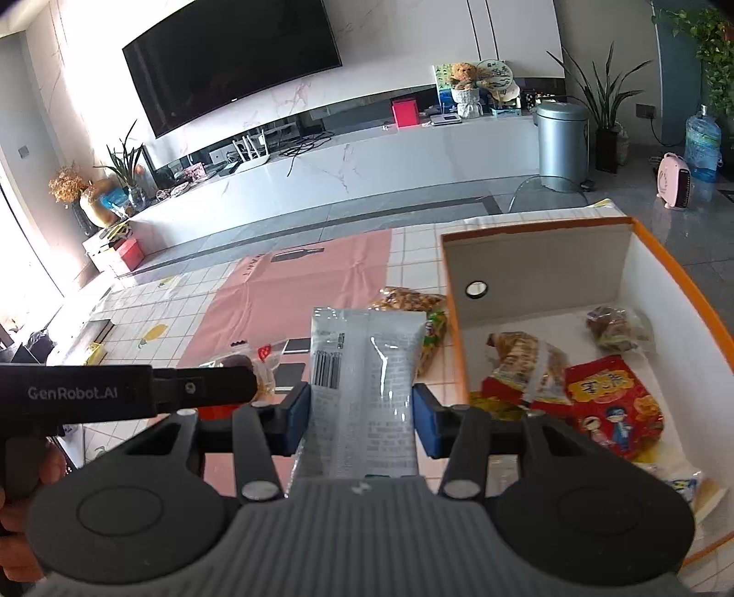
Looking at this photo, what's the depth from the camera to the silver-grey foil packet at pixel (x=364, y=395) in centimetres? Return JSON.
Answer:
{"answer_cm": 14}
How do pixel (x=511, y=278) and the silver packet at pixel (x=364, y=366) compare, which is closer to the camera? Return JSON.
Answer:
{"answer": "silver packet at pixel (x=364, y=366)"}
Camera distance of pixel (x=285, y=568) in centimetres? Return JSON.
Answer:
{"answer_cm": 4}
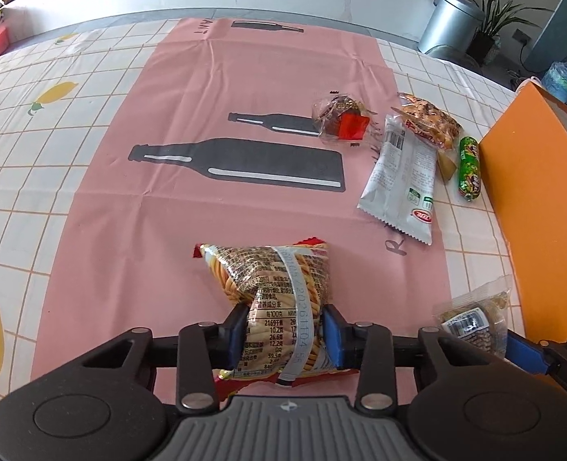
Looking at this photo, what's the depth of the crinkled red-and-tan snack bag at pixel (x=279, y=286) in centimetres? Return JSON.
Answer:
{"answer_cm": 14}
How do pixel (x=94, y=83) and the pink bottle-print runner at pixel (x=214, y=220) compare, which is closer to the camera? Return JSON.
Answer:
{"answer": "pink bottle-print runner at pixel (x=214, y=220)"}
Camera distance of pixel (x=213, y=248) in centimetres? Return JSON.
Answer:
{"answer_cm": 16}
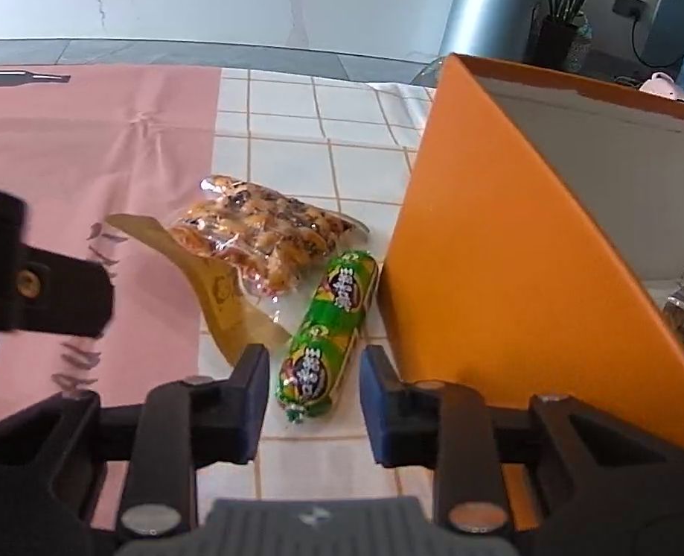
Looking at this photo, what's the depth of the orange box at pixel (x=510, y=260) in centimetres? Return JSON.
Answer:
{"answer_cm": 15}
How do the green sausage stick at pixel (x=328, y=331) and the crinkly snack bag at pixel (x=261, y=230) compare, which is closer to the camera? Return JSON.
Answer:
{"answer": "green sausage stick"}
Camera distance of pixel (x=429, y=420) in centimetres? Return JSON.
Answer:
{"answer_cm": 10}
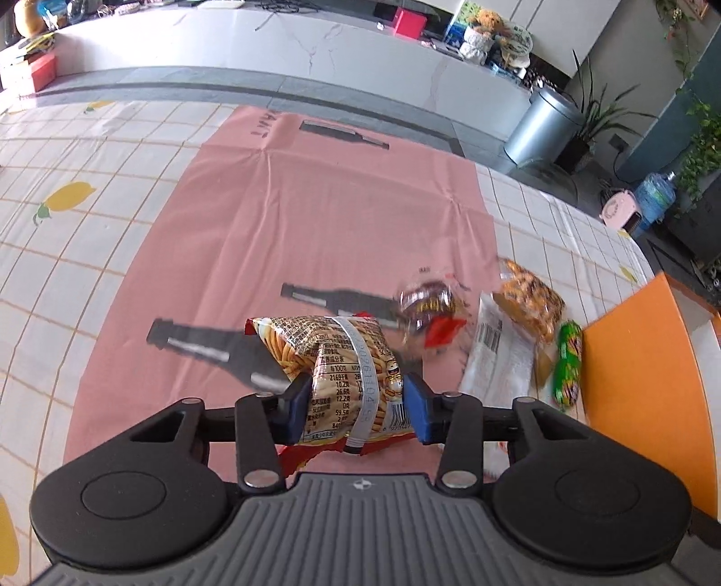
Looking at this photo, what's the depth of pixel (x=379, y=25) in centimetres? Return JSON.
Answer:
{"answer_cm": 119}
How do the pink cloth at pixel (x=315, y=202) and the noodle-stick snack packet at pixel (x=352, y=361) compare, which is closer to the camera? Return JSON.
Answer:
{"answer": "noodle-stick snack packet"}
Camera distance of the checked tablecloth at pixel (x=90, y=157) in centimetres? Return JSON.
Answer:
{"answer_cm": 23}
